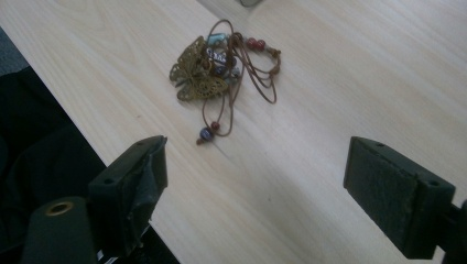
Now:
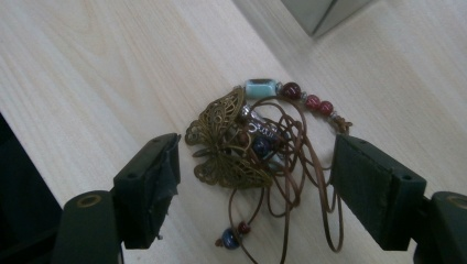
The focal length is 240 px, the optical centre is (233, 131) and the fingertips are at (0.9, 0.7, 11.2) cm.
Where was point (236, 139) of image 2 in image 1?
[201, 65]
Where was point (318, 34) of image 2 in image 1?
[251, 6]
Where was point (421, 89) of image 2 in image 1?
[325, 27]
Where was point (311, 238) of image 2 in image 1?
[264, 127]
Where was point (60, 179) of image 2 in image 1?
[84, 119]
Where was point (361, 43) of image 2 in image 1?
[280, 7]
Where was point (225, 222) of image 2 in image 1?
[201, 126]
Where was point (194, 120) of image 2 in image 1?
[174, 64]
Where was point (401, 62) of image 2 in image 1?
[308, 14]
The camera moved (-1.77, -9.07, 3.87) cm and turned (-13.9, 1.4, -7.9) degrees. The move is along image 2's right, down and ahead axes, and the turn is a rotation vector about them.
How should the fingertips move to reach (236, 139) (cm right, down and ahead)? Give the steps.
In image 1: (201, 65)
Lens distortion: small
Corrected for the turn = (201, 65) rotated by (13.9, -1.4, 7.9) degrees = (206, -9)
Shift in y = -9 - 139 = -148 px
Pixels from centre = -9 - 131 = -140 px
Depth = (focal length · move down - pixels from centre · move ahead) / shift = (240 · (-9.07) - (-140) · 3.87) / (-148) = (-2176.8 - (-541.8)) / (-148) = -1635 / (-148) = 11.0 cm
Right of the camera = (x - centre x) · depth / focal length = (236 - 233) · 11.0 / 240 = 0.1 cm
Down from the camera = (y - centre y) · depth / focal length = (139 - 131) · 11.0 / 240 = 0.4 cm
From the fingertips = (right, down, depth) - fingertips = (0.1, 0.4, 11.0) - (0.9, 0.7, 11.2) = (-0.8, -0.3, -0.2) cm
If I closed now, would that point be between the fingertips? yes
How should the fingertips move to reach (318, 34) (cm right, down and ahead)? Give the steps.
In image 1: (251, 6)
Lens distortion: small
Corrected for the turn = (251, 6) rotated by (13.9, -1.4, 7.9) degrees = (272, -76)
Shift in y = -76 - 34 = -110 px
Pixels from centre = -76 - 131 = -207 px
Depth = (focal length · move down - pixels from centre · move ahead) / shift = (240 · (-9.07) - (-207) · 3.87) / (-110) = (-2176.8 - (-801.09)) / (-110) = -1375.71 / (-110) = 12.5 cm
Right of the camera = (x - centre x) · depth / focal length = (318 - 233) · 12.5 / 240 = 4.4 cm
Down from the camera = (y - centre y) · depth / focal length = (34 - 131) · 12.5 / 240 = -5.1 cm
From the fingertips = (right, down, depth) - fingertips = (4.4, -5.1, 12.5) - (0.9, 0.7, 11.2) = (3.5, -5.8, 1.3) cm
If I closed now, would that point be between the fingertips? no
